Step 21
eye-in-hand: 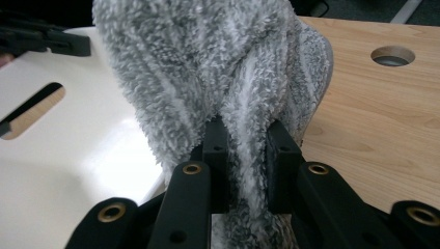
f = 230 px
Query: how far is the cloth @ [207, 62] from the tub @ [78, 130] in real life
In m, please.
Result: 0.291 m
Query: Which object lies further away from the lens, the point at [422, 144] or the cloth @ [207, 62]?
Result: the point at [422, 144]
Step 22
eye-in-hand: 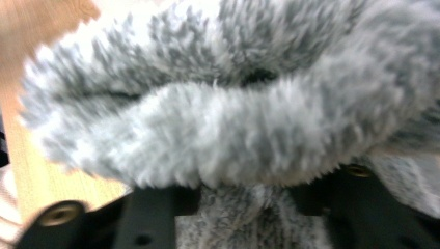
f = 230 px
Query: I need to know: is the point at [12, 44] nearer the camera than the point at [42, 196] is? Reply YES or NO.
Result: NO
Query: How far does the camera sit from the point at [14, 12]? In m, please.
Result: 0.288 m
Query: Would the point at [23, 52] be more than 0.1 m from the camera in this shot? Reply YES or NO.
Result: YES
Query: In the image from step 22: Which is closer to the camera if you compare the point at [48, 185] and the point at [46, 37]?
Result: the point at [48, 185]
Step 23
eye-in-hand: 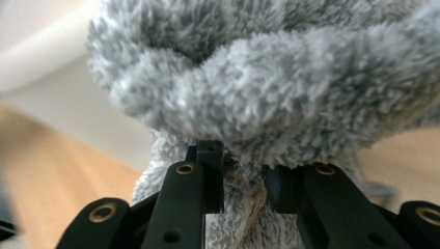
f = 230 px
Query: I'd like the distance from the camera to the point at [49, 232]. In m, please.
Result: 0.207 m
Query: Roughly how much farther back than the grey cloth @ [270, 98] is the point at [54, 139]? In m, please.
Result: 0.225 m
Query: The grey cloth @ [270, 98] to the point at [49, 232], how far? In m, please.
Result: 0.251 m
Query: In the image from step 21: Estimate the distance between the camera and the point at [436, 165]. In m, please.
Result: 0.204 m
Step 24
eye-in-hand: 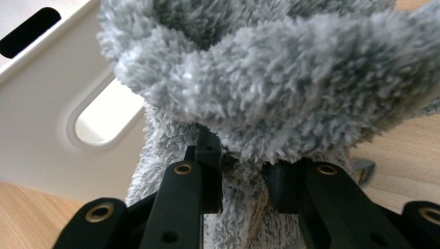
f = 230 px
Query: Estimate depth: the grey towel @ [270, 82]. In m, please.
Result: 0.056 m
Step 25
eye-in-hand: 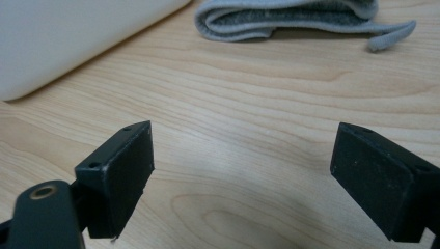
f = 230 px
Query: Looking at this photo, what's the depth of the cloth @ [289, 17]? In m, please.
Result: 0.176 m
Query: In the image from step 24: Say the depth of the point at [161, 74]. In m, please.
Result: 0.062 m
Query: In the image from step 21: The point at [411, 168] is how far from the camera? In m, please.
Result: 0.208 m
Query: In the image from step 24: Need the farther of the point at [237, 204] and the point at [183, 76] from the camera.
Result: the point at [237, 204]
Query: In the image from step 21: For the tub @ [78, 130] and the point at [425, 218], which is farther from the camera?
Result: the tub @ [78, 130]
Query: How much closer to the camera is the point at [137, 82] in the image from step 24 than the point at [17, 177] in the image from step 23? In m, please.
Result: 0.197 m
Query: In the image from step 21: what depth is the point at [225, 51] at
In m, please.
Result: 0.093 m
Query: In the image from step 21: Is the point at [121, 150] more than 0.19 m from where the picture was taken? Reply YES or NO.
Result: YES
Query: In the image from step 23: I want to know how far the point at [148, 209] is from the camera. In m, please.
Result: 0.067 m
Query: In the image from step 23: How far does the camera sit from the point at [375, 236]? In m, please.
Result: 0.047 m
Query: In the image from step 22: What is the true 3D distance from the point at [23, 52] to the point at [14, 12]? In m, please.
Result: 0.098 m
